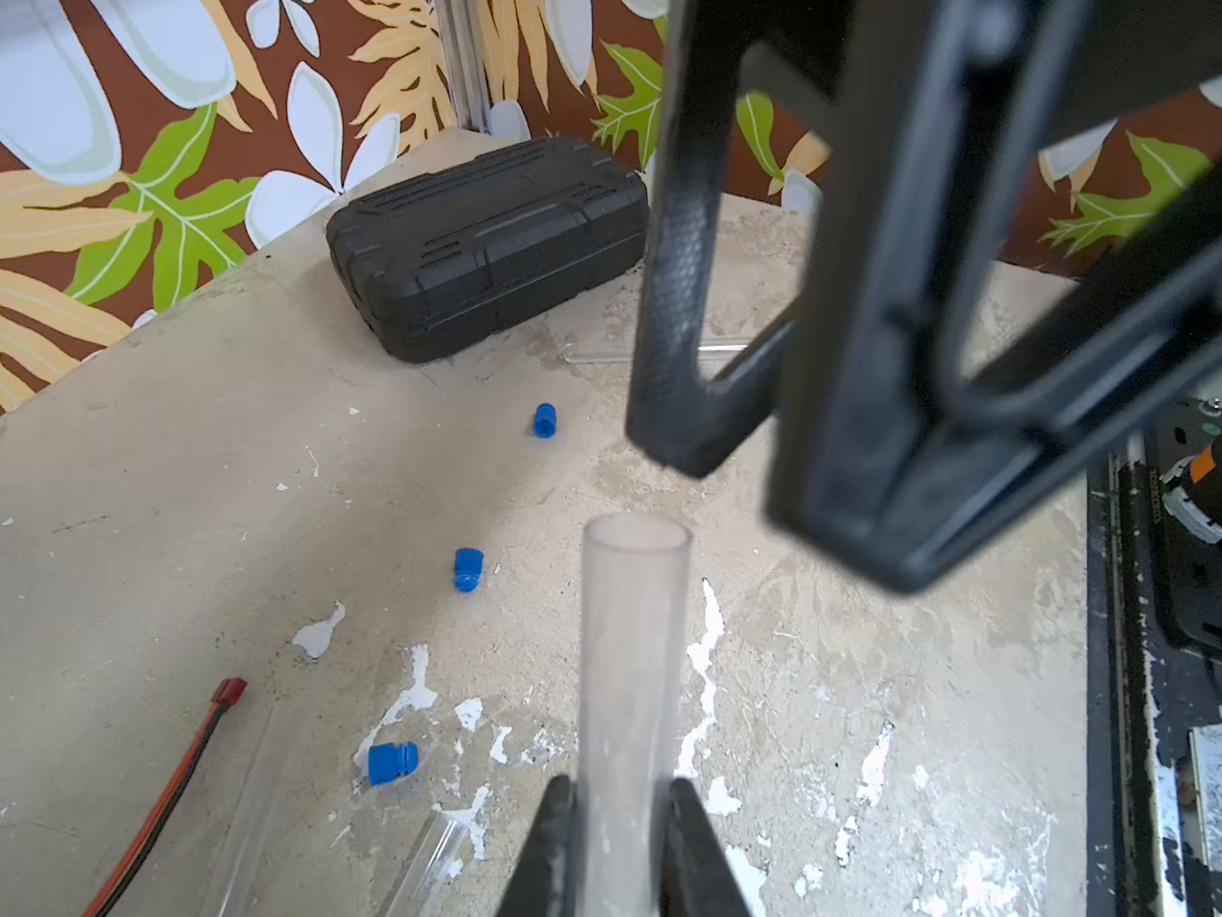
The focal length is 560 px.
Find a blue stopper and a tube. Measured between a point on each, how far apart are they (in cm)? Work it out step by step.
Blue stopper: at (468, 557), depth ≈ 32.1 cm
Tube: at (630, 815), depth ≈ 7.9 cm
Difference across the image ≈ 8.8 cm
Depth difference = 32.1 - 7.9 = 24.2 cm
Distance = sqrt(difference across the image^2 + depth difference^2) = sqrt(8.8^2 + 24.2^2) = 25.8 cm
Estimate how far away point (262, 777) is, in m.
0.266
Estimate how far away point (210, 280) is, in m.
0.523
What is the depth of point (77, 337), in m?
0.447
